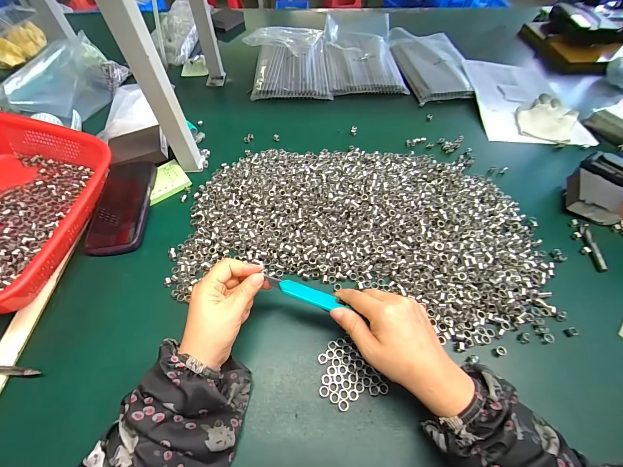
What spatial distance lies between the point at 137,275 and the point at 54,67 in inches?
20.39

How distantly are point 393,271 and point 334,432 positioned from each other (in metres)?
0.198

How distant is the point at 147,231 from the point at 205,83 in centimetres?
44.5

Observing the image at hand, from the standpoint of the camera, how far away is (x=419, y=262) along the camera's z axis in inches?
14.64

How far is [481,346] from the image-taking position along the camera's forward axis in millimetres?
328

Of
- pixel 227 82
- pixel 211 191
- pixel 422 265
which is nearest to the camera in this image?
pixel 422 265

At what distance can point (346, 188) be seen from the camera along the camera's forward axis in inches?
16.69

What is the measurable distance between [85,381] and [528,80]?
1.049 meters

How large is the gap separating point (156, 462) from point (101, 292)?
0.241 m

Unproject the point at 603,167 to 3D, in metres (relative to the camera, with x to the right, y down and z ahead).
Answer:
(0.555, -0.126, 0.519)

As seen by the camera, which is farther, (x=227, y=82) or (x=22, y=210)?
(x=227, y=82)

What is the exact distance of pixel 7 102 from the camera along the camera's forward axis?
59.1 cm

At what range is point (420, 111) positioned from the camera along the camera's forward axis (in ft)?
2.032

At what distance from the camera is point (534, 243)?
40.0 centimetres

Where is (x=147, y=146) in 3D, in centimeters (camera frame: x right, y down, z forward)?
(-29.0, -15.4, 48.4)

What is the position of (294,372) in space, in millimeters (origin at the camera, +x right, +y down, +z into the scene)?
(-19, 157, 309)

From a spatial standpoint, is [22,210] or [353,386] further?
[22,210]

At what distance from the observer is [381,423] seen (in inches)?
11.09

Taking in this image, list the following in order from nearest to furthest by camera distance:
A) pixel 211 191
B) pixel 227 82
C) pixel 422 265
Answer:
1. pixel 422 265
2. pixel 211 191
3. pixel 227 82

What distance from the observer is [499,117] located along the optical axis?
1.957ft

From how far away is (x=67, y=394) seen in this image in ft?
0.988

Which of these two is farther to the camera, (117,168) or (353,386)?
(117,168)

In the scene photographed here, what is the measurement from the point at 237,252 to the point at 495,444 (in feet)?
1.100
